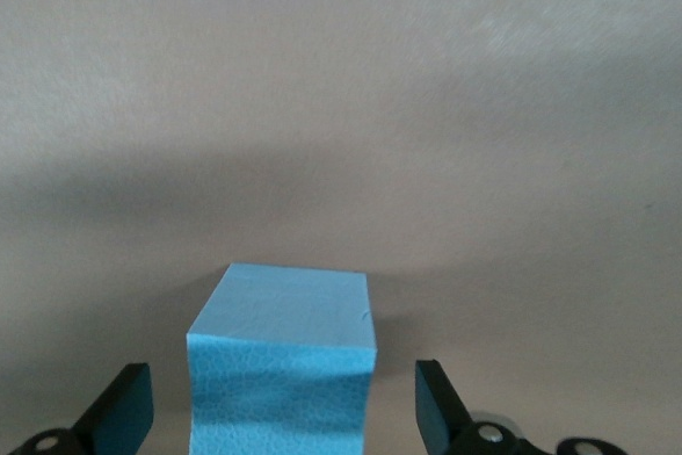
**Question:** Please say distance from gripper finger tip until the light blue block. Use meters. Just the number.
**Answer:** 0.032

